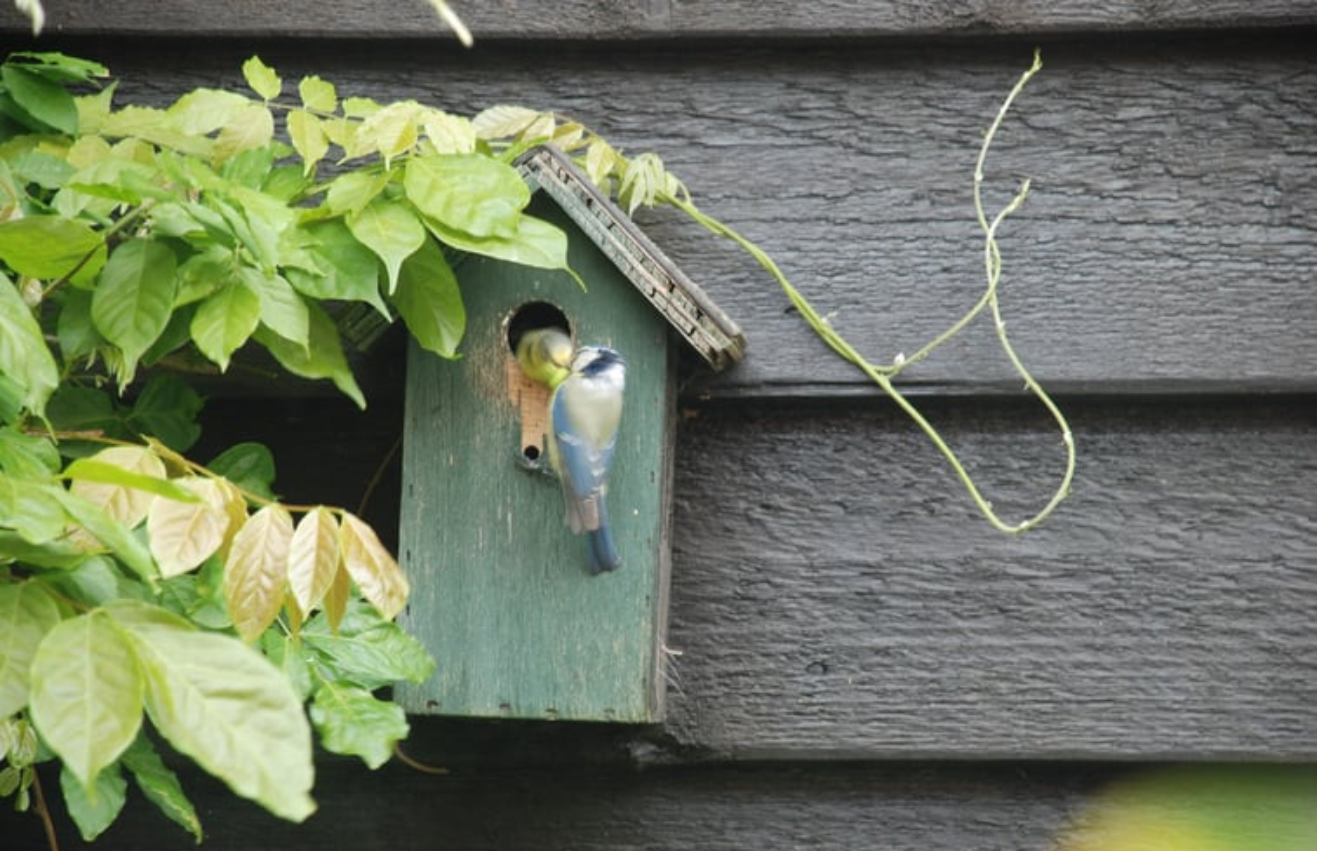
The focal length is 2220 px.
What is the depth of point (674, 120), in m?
1.199
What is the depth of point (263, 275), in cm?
102.5
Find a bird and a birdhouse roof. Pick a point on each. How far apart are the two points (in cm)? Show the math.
Bird: pixel (588, 446), depth ≈ 107.8 cm
Birdhouse roof: pixel (635, 256), depth ≈ 110.6 cm
Difference across the image ≈ 9.7 cm
Depth difference = 110.6 - 107.8 = 2.8 cm
Total distance = √(difference across the image² + depth difference²) = √(9.7² + 2.8²) = 10.1 cm
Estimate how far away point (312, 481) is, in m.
1.211
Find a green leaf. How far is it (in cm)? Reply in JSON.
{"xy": [223, 709], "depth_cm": 83.3}
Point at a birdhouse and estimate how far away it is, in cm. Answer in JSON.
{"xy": [505, 496], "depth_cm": 111.6}
